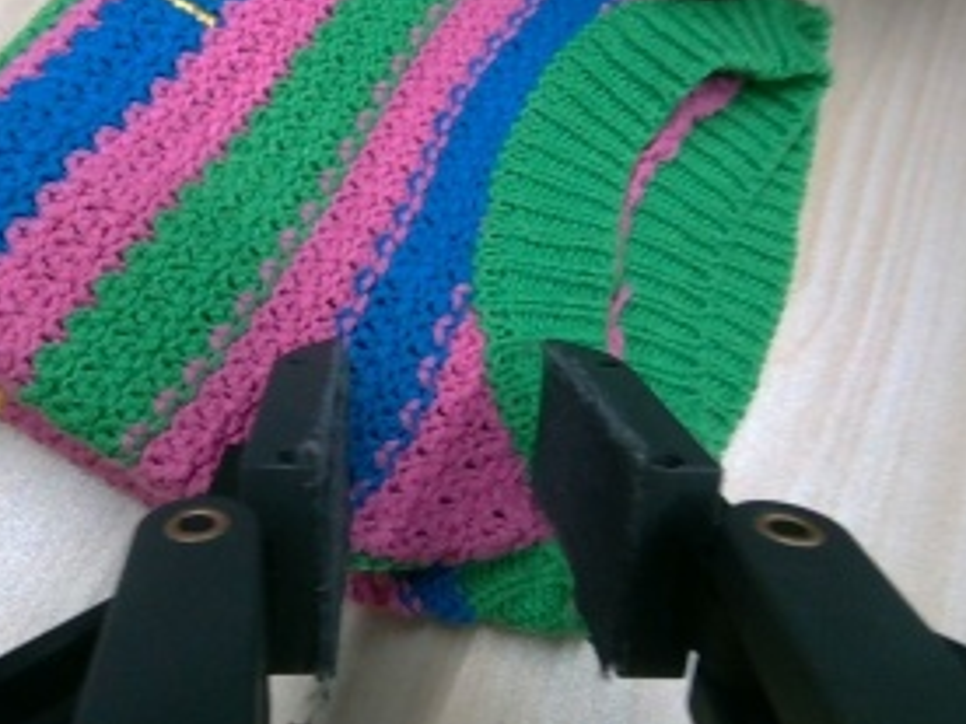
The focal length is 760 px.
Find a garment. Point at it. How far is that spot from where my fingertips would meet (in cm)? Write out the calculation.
Where the fingertips would meet: pixel (443, 407), depth ≈ 11.4 cm
Garment: pixel (407, 145), depth ≈ 13.3 cm
Forward = object depth − fingertip depth = 13.3 − 11.4 = 1.9 cm
Right of the fingertips ≈ -0.4 cm
Down from the fingertips ≈ -4.5 cm
Total distance = √(forward² + right² + down²) = √(1.9² + (-0.4)² + (-4.5)²) = 4.9 cm
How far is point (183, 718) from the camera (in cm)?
4.9
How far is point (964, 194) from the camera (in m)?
0.151
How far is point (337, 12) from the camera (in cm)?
14.2
